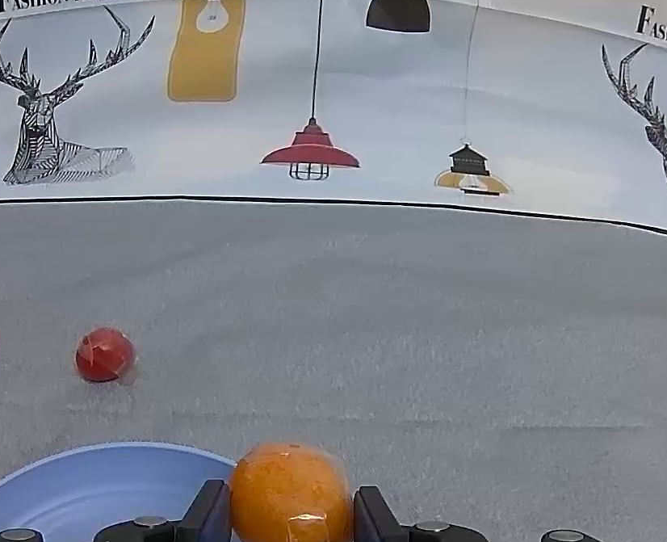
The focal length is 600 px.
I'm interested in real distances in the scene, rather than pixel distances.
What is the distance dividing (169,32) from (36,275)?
265 millimetres

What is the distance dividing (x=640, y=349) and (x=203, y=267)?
0.984 feet

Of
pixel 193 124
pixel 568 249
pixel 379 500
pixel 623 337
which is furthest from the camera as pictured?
pixel 193 124

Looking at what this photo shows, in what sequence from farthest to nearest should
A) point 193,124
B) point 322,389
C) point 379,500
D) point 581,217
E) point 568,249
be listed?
point 193,124, point 581,217, point 568,249, point 322,389, point 379,500

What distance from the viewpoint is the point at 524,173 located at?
52.2cm

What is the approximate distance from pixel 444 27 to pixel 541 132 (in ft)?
0.435

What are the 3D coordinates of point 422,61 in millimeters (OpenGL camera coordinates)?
(82, 191, -524)

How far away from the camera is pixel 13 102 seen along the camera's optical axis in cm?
53.0

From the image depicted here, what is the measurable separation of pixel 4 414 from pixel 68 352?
56 mm

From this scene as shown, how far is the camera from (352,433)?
304mm

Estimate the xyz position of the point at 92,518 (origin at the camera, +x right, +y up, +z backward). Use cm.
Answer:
(-11.2, -11.2, -24.7)

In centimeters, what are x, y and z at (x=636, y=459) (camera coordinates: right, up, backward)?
(17.2, -9.9, -29.7)

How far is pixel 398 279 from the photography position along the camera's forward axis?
403 mm

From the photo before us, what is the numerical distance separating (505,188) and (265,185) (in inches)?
7.94

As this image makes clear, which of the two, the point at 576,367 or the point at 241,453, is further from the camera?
the point at 576,367

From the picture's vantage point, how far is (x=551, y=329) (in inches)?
14.68

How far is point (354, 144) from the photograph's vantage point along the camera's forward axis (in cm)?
52.9

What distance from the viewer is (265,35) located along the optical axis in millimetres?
515

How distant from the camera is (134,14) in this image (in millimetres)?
521

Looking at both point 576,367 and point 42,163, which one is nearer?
point 576,367

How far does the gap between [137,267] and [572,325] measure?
296 mm

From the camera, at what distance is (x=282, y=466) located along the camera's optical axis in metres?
0.146

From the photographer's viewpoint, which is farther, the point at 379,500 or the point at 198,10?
the point at 198,10
